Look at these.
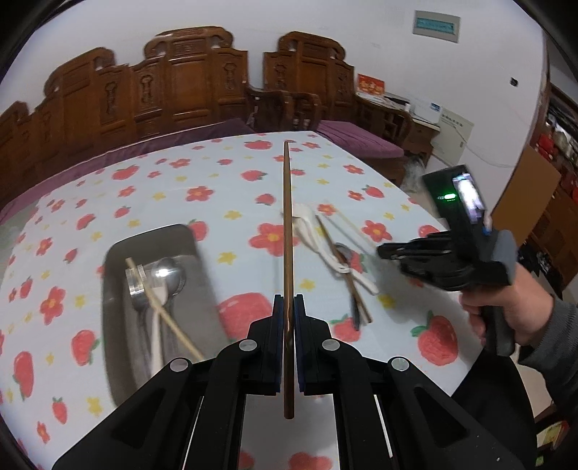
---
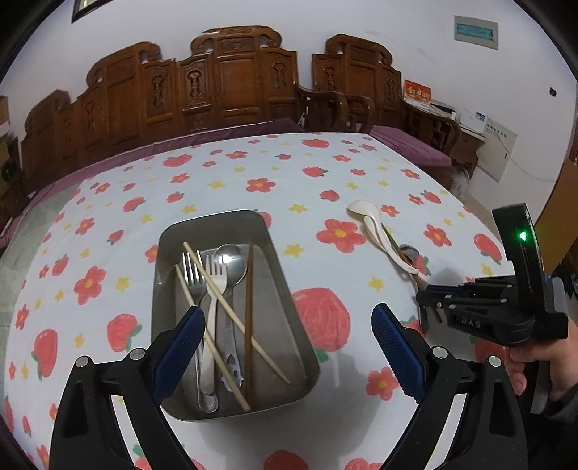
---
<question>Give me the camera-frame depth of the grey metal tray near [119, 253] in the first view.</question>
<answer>~0.220m.</answer>
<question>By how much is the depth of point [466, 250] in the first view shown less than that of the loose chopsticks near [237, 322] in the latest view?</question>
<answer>0.050m.</answer>
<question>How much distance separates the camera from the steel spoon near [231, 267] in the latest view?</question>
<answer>~0.241m.</answer>
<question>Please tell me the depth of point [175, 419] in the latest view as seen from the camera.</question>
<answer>~0.127m.</answer>
